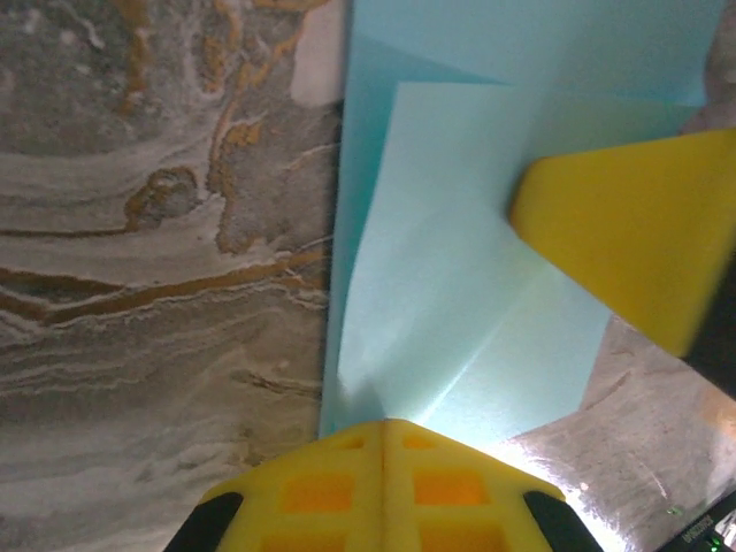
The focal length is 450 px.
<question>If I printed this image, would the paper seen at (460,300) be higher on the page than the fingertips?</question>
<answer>Yes.</answer>
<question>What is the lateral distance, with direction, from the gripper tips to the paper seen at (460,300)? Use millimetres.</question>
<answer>Looks like 17 millimetres right.</answer>
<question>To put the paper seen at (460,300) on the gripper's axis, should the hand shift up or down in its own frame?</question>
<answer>Move up.</answer>
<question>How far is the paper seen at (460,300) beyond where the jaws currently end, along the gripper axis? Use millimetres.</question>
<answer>Around 16 millimetres to go.</answer>
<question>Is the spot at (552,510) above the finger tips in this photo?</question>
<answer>No.</answer>
